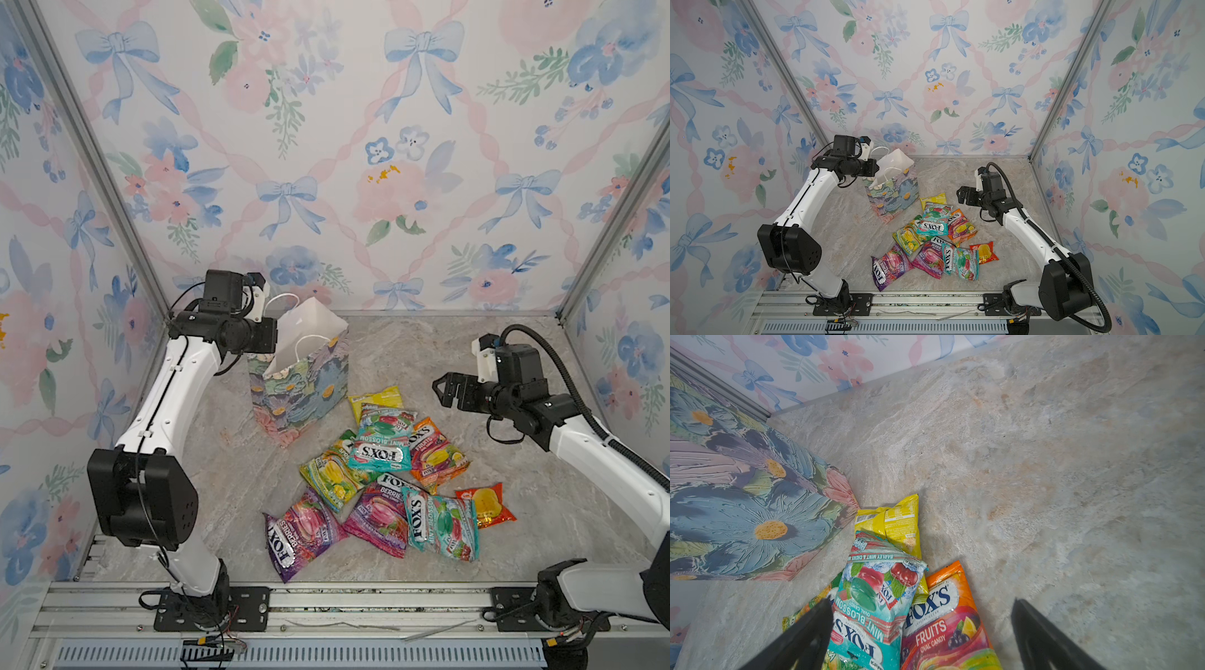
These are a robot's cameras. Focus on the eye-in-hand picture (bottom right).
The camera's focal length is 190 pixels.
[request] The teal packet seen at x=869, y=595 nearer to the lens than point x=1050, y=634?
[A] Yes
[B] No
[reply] B
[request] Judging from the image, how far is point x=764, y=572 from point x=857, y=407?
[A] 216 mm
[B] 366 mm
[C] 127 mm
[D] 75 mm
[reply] B
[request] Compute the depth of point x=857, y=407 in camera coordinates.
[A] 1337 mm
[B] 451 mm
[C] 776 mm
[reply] B
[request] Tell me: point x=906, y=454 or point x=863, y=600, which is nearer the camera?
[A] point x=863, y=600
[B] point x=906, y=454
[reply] A
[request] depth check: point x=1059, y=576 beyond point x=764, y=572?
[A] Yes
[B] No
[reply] B
